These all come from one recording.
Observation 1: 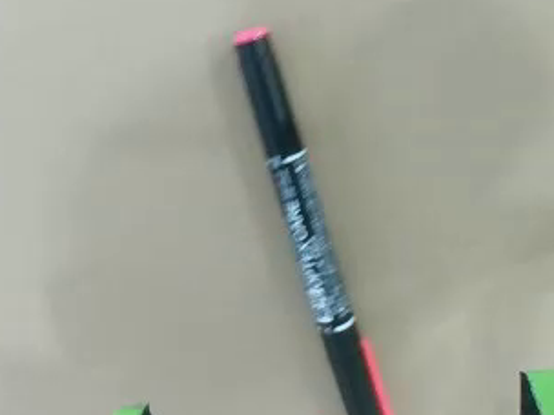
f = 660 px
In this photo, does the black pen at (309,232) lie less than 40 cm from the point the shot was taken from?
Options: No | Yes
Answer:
Yes
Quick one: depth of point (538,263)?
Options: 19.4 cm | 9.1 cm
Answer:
19.4 cm
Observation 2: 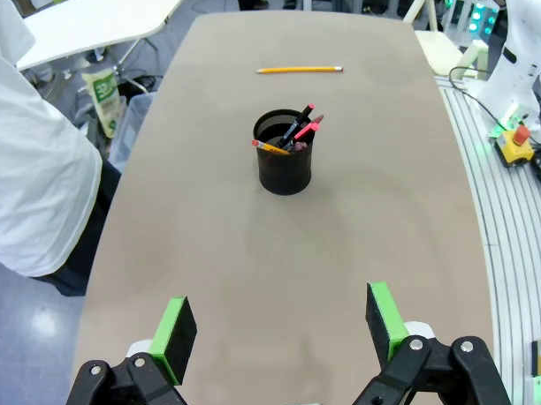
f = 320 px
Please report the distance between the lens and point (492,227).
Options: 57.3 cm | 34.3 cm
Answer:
57.3 cm
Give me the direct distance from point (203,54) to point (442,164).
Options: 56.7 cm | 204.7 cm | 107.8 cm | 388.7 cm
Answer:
56.7 cm
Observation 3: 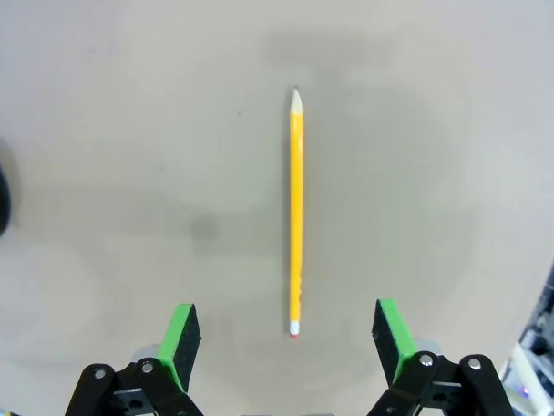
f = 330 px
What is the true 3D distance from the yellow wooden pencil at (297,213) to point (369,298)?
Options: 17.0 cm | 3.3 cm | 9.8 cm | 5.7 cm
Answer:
9.8 cm
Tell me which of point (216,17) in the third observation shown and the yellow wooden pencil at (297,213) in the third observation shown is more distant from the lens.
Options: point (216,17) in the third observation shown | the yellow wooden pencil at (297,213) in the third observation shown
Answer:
the yellow wooden pencil at (297,213) in the third observation shown
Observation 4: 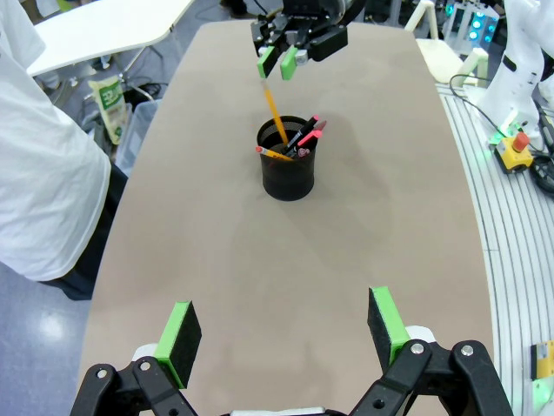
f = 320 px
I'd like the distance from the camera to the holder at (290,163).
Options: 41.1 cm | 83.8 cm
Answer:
41.1 cm
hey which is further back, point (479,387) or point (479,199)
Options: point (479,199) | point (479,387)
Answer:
point (479,199)
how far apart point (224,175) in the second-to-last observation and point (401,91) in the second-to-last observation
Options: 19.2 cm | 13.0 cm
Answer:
13.0 cm
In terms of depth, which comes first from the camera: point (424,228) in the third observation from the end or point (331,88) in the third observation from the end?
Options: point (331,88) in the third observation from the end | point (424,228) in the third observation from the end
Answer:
point (424,228) in the third observation from the end
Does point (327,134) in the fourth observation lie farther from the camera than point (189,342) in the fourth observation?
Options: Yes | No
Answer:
Yes
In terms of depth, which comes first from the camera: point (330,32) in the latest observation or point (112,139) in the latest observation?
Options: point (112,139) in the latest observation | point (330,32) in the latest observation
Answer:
point (330,32) in the latest observation
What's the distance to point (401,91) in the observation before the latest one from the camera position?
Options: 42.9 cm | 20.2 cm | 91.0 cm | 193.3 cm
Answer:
20.2 cm
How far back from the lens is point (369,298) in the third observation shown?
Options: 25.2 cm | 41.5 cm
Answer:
25.2 cm
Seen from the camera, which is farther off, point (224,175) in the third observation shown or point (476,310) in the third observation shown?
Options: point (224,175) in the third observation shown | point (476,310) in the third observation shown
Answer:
point (476,310) in the third observation shown
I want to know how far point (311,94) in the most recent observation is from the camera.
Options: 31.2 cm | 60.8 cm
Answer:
60.8 cm
